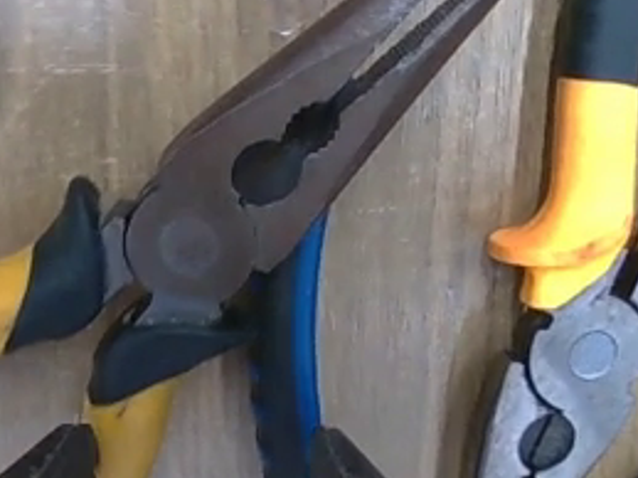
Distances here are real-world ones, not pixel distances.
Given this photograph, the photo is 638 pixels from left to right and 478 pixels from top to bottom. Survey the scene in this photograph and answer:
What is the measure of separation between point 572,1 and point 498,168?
2.9cm

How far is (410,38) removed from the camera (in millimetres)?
134

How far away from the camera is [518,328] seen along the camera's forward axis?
0.168 meters

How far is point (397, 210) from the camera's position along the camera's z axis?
16.5 cm

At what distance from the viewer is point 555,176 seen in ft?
0.516

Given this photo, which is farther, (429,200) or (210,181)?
(429,200)

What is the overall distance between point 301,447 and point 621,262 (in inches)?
2.36

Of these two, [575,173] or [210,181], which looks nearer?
[210,181]

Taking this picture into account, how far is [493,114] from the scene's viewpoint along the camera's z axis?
163mm

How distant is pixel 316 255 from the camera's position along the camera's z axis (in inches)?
5.90

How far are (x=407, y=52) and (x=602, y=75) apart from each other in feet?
0.119

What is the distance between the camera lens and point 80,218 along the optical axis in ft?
0.442

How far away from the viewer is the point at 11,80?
151mm

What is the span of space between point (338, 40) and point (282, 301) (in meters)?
0.041

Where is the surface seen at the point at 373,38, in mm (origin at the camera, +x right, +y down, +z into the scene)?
(7, -26, 128)

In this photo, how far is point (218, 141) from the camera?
0.131m

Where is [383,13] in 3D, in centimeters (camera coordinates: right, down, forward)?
(0.8, -2.9, 12.8)

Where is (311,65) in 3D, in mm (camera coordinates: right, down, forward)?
(-1, -22, 129)

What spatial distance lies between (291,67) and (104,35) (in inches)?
1.49

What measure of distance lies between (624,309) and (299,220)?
61 millimetres
